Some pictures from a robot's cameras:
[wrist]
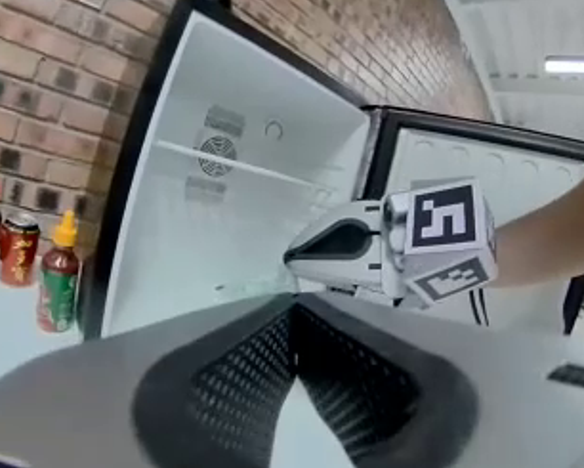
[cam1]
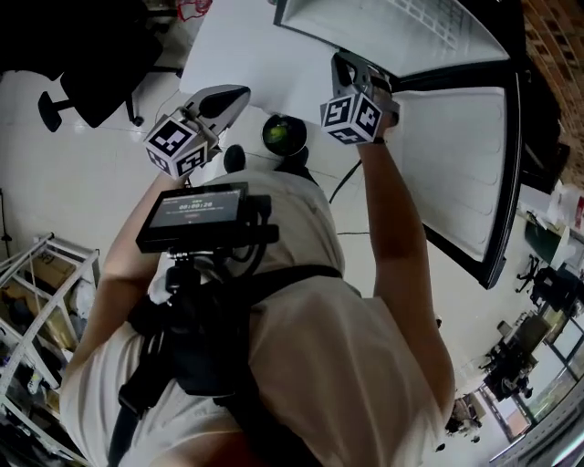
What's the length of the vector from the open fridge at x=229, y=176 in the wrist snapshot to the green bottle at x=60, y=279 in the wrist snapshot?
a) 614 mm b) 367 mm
b
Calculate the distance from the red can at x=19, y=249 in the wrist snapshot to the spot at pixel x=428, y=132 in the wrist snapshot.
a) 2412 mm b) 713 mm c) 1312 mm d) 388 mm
b
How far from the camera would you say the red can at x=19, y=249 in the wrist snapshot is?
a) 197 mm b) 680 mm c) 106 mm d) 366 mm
d
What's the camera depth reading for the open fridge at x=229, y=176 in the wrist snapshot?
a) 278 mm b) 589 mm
b
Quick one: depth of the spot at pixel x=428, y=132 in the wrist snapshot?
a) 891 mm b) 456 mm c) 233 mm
b
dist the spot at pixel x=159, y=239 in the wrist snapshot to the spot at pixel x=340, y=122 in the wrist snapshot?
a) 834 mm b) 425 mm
b
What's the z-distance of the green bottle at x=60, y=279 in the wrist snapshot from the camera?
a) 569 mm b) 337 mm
b
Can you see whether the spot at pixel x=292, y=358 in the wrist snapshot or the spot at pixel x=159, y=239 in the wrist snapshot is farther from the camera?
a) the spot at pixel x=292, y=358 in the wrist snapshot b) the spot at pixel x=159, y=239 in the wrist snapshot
b
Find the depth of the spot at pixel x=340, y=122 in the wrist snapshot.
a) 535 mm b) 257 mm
a
